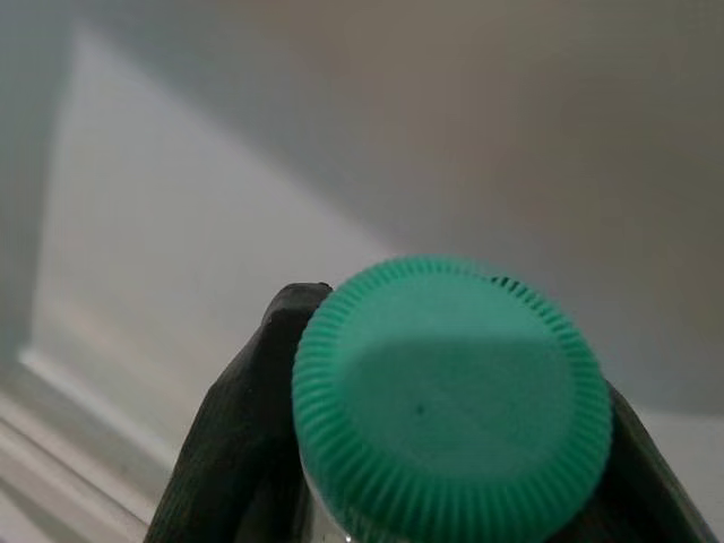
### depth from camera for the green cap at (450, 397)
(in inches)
Looks like 2.3 inches.

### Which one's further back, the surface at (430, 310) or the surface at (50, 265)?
Looks like the surface at (50, 265).

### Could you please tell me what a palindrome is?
A palindrome is a word or phrase that reads the same forwards and backwards.

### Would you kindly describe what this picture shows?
A green ribbed cap is seen close up between two dark gripper fingers, with a blurry, pale, partly shadowed surface behind it.

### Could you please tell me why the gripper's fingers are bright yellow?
They're actually black, not yellow.

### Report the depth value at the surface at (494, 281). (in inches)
It's about 2.7 inches away.

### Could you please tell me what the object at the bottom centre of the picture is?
It is a round plastic cap with a ribbed edge.

